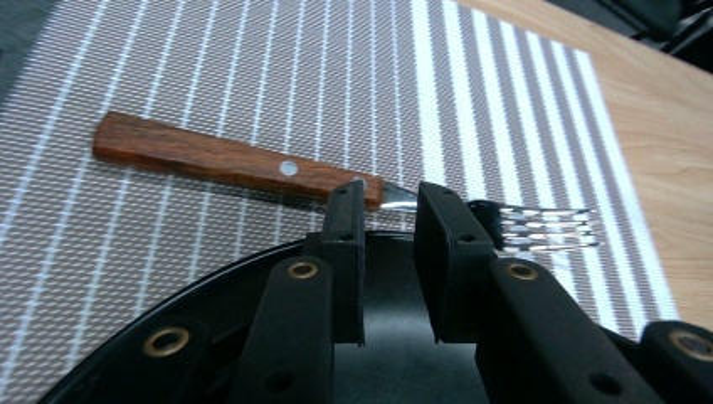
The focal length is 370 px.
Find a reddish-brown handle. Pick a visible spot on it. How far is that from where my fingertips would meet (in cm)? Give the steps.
Where the fingertips would meet: at (387, 226), depth ≈ 11.4 cm
Reddish-brown handle: at (137, 142), depth ≈ 11.8 cm
Forward = object depth - fingertip depth = 11.8 - 11.4 = 0.4 cm
Right of the fingertips ≈ -8.1 cm
Down from the fingertips ≈ -2.7 cm
Straight-line distance = √(forward² + right² + down²) = √(0.4² + (-8.1)² + (-2.7)²) = 8.5 cm
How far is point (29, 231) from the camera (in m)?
0.106
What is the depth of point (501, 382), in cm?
6.5
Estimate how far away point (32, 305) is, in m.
0.099
